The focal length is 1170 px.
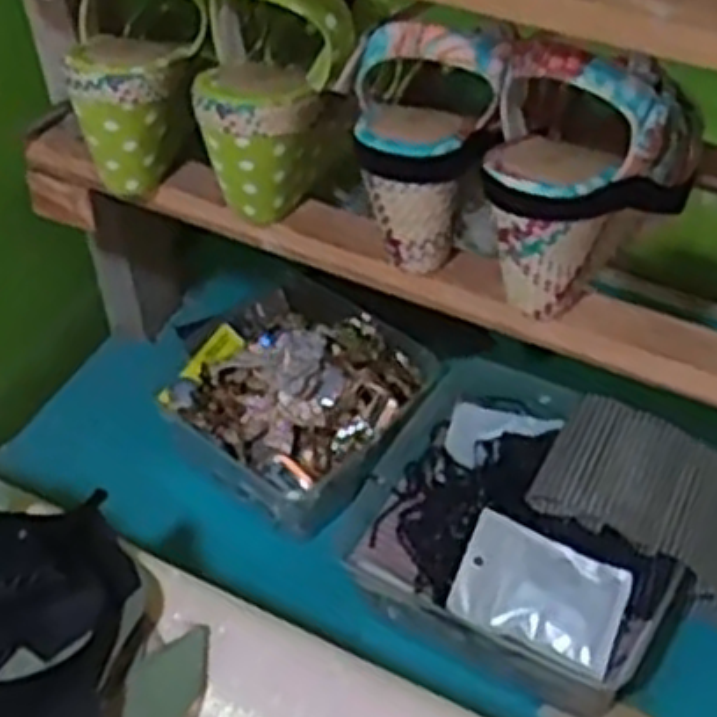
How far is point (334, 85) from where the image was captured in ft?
1.987

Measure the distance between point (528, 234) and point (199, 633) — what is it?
261mm

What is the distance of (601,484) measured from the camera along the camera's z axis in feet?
2.405

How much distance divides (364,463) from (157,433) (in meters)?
0.175

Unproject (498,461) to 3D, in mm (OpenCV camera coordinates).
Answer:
(94, 69, 800)

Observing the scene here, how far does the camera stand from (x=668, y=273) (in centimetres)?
99.7

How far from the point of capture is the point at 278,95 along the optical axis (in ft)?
1.960

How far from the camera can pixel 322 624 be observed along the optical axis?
0.786 metres

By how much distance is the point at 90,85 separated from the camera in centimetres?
62.6

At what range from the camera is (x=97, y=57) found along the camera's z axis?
0.643 m

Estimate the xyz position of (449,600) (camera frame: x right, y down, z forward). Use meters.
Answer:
(0.054, 0.142, 0.710)

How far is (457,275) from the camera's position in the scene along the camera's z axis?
2.091 ft

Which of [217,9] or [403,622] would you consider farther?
[403,622]

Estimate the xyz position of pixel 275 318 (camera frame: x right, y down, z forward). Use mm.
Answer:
(-63, -31, 893)

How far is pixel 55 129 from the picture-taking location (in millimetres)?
740

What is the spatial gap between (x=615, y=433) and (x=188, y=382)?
298mm

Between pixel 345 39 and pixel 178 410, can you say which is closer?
pixel 345 39

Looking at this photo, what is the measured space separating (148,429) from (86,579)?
11.76 inches

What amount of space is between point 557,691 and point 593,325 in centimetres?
24.7

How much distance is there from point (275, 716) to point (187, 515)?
26.3 cm
